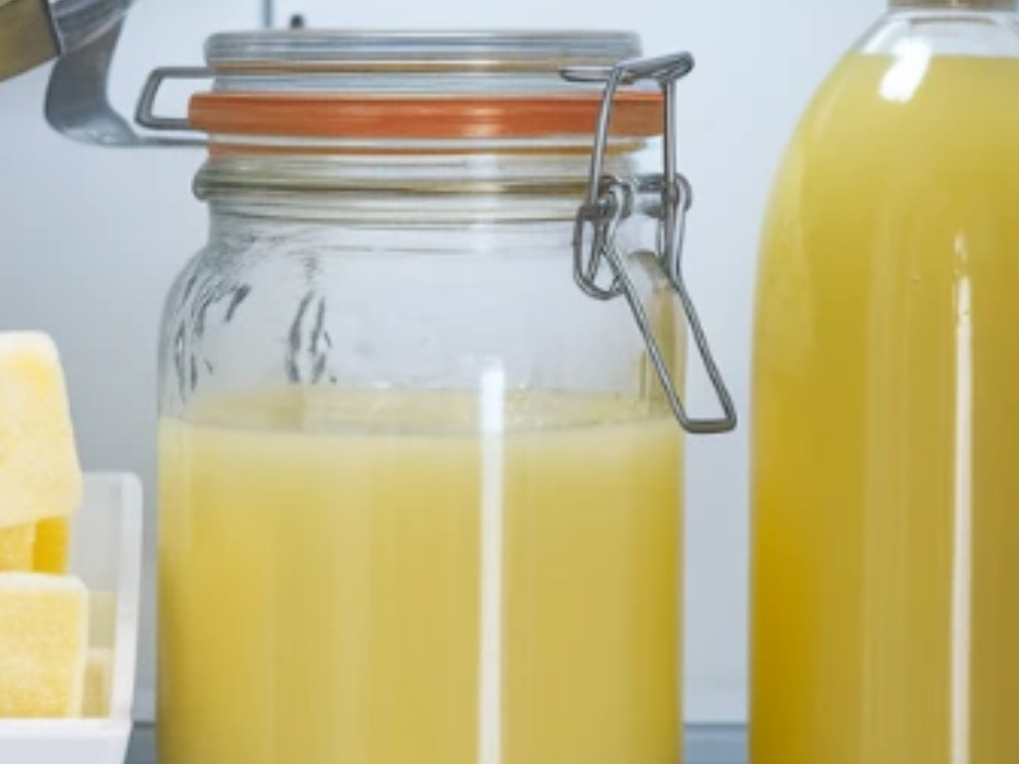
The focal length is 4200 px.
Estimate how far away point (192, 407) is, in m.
0.978
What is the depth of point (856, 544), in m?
0.973
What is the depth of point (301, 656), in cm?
95.1
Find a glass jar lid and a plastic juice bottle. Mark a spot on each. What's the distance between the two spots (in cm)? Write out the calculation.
Glass jar lid: pixel (420, 92), depth ~ 94.2 cm
Plastic juice bottle: pixel (944, 435), depth ~ 96.7 cm
Offset in the image plane ~ 14.4 cm
Depth offset = 96.7 - 94.2 = 2.5 cm
Distance = sqrt(offset in the image plane**2 + depth offset**2) = sqrt(14.4**2 + 2.5**2) = 14.6 cm
